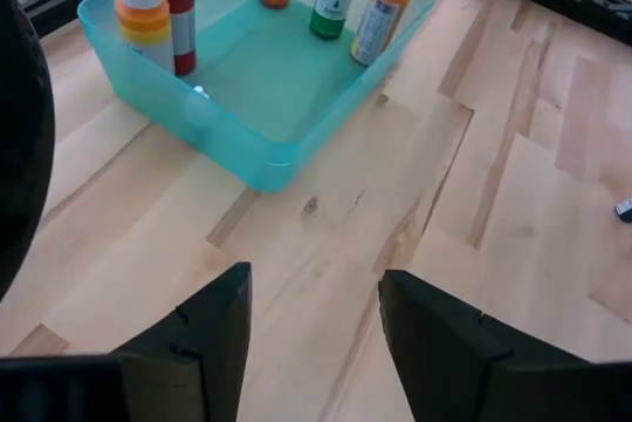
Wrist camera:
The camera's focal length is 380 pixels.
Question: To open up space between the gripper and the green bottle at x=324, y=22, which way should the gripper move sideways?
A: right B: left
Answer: B

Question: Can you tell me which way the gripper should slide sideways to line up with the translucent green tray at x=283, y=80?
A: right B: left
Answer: B

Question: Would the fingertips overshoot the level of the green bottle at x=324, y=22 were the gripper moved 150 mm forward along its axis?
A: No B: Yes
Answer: A

